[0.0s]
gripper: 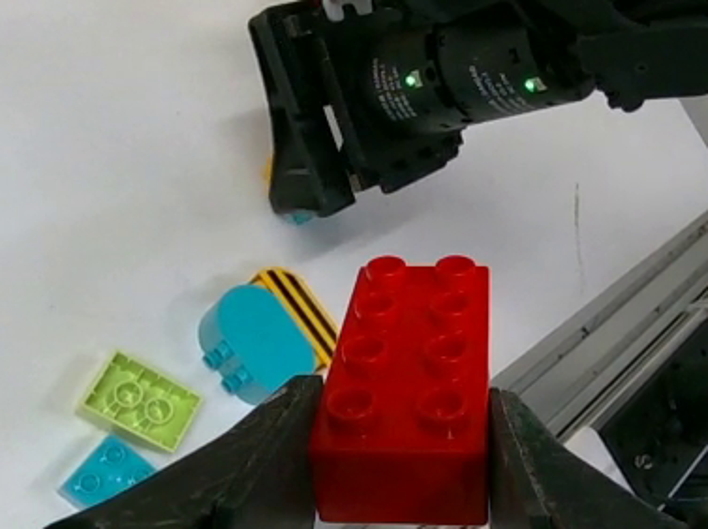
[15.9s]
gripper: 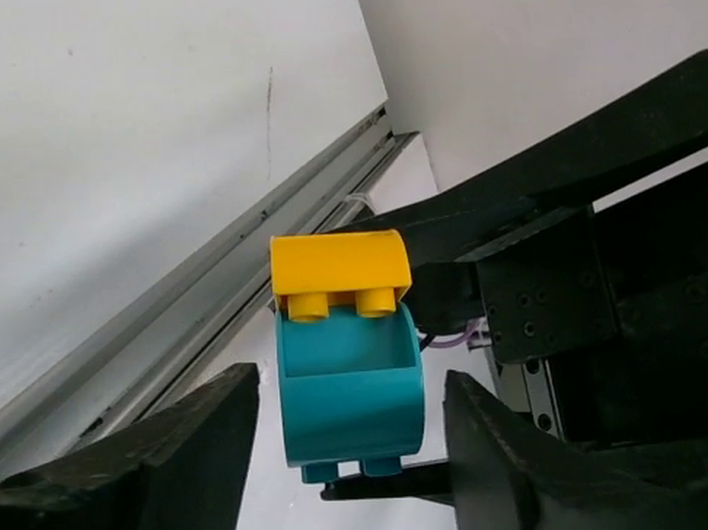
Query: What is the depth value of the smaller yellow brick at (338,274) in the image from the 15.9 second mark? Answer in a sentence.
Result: The camera is 5 in from the smaller yellow brick at (338,274) in the image from the 15.9 second mark.
